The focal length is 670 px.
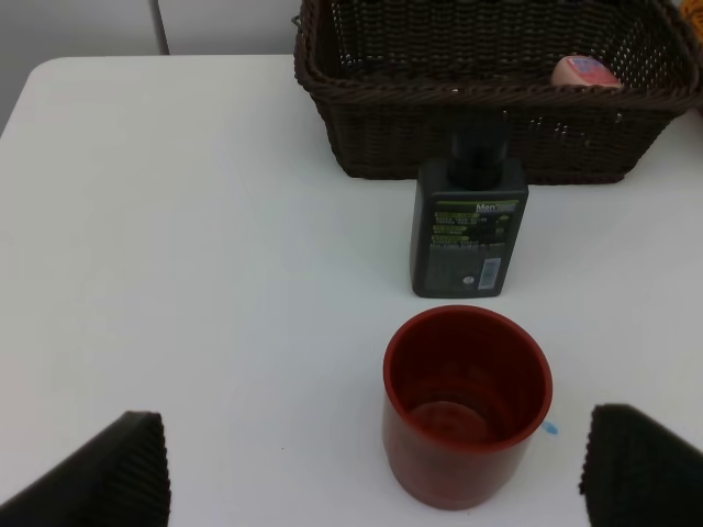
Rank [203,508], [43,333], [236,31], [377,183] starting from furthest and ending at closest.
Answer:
[236,31] > [377,183] > [43,333] > [203,508]

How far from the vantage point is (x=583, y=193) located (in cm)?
54.8

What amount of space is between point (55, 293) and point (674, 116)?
1.501ft

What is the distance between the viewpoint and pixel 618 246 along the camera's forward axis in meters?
0.51

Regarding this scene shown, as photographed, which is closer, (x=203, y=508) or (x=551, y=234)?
(x=203, y=508)

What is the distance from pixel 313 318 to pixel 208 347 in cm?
7.3

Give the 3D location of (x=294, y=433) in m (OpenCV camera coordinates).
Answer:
(-0.034, 0.105, 0.408)

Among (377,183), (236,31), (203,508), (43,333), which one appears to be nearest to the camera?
(203,508)

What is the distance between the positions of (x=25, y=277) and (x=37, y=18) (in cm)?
31.4

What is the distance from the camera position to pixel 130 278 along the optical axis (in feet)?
1.59

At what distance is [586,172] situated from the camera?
0.54 m

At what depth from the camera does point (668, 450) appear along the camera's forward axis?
0.298 feet

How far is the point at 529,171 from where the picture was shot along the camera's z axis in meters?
0.54

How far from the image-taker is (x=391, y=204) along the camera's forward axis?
0.54 metres

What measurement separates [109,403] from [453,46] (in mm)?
436

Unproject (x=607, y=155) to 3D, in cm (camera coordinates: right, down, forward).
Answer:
(19.9, -8.1, 51.9)

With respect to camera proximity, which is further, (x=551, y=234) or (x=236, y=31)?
(x=236, y=31)

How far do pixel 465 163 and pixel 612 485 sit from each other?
1.003 ft

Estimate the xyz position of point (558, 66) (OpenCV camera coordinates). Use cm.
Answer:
(17.4, -16.3, 56.4)

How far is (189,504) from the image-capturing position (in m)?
0.38

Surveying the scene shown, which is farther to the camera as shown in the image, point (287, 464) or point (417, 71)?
point (417, 71)

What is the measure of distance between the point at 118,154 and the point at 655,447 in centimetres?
55.1

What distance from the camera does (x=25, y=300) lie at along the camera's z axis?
1.548ft
